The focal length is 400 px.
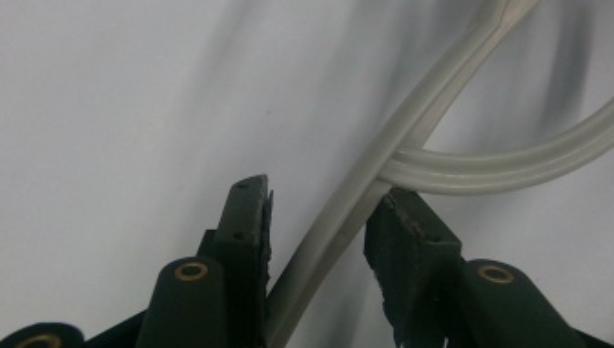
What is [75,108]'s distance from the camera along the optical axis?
0.17 m

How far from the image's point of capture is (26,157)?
0.552 feet

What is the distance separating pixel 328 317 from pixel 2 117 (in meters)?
0.18

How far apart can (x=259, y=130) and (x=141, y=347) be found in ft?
0.36

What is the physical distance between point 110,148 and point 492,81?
0.15 m

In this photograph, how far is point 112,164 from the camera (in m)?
0.16

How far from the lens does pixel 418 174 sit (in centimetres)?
8.9

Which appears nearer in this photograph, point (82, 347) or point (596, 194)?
point (82, 347)

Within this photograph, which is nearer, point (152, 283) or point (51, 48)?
point (152, 283)

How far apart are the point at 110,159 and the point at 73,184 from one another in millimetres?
19

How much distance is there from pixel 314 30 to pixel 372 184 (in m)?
0.10

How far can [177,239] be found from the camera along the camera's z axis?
0.14 metres

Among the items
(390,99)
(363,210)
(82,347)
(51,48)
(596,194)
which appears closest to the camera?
(82,347)

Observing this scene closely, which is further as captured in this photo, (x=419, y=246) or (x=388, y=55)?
(x=388, y=55)

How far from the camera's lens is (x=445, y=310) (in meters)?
0.07

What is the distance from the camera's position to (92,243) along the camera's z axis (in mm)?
147

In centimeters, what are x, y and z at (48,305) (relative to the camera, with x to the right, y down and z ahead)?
(-9.7, 4.9, 14.0)

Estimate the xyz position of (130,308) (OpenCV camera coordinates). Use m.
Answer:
(-0.062, 0.047, 0.133)

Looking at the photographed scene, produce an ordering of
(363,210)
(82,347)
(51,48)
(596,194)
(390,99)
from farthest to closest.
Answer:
1. (51,48)
2. (390,99)
3. (596,194)
4. (363,210)
5. (82,347)

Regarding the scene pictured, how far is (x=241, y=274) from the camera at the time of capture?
0.244ft

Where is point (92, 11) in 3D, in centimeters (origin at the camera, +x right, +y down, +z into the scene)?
(-11.0, -8.3, 19.6)

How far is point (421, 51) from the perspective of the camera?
154 mm

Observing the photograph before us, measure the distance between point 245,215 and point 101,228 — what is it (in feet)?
0.31
